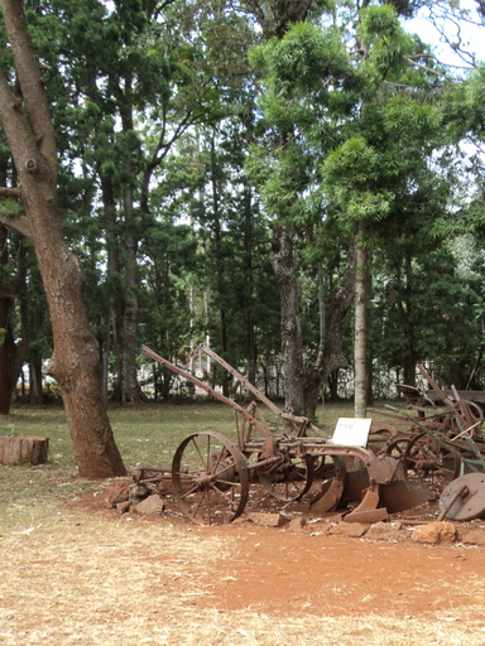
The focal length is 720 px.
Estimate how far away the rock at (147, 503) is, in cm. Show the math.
Opposite edges: (134, 506), (164, 505)
True size ≈ 29.0 cm
Size in the image = √((164 - 134)² + (506 - 505)²) = 30 px
Distance from the camera = focal length · true size / size in the image = 720 · 29.0 / 30 = 696.0 cm
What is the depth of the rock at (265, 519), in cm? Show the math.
Opposite edges: (247, 518), (282, 520)
True size ≈ 30.9 cm
Size in the image = √((282 - 247)² + (520 - 518)²) = 35 px
Distance from the camera = focal length · true size / size in the image = 720 · 30.9 / 35 = 635.7 cm
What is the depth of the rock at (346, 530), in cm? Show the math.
Opposite edges: (331, 527), (366, 531)
True size ≈ 29.8 cm
Size in the image = √((366 - 331)² + (531 - 527)²) = 35 px
Distance from the camera = focal length · true size / size in the image = 720 · 29.8 / 35 = 613.0 cm
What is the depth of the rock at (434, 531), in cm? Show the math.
Opposite edges: (410, 535), (458, 531)
True size ≈ 38.4 cm
Size in the image = √((458 - 410)² + (535 - 531)²) = 48 px
Distance from the camera = focal length · true size / size in the image = 720 · 38.4 / 48 = 576.0 cm
